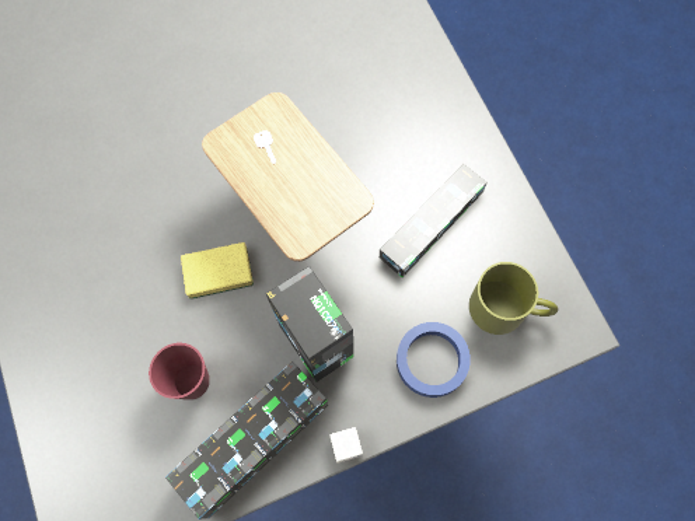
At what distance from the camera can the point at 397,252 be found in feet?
3.469

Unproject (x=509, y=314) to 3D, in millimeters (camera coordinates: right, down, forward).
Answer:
(238, 79, 1060)

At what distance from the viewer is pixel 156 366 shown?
0.969 meters

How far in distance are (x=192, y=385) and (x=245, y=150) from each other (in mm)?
340

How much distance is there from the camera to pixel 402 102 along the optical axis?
1.181m

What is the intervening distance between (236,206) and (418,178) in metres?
0.289

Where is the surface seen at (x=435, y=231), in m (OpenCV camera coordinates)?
(0.130, -0.043, 1.067)

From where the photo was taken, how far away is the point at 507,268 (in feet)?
3.330

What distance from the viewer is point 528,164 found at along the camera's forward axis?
7.129 ft

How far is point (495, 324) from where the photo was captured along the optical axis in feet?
3.296

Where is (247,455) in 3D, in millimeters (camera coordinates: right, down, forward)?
(-127, 248, 939)

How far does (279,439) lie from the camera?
945 mm

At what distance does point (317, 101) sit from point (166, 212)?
303 millimetres

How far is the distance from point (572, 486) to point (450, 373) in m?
1.034

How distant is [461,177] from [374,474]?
3.459ft

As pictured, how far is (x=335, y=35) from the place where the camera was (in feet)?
4.020

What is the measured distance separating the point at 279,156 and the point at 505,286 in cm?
38.8

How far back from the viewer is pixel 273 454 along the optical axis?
985mm
